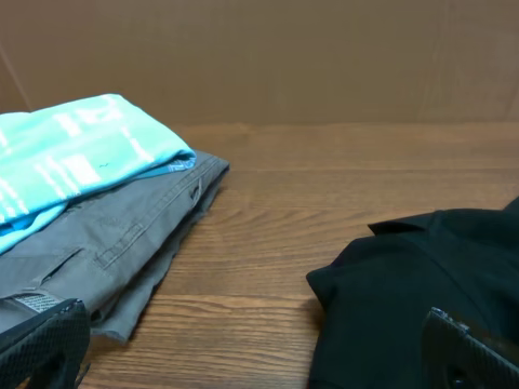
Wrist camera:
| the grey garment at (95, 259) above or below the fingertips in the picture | above |
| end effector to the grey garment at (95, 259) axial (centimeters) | 12.7 |
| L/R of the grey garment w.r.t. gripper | left |
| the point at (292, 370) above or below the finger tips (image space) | below |
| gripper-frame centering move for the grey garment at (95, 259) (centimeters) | left 11.2 and down 7.4 |
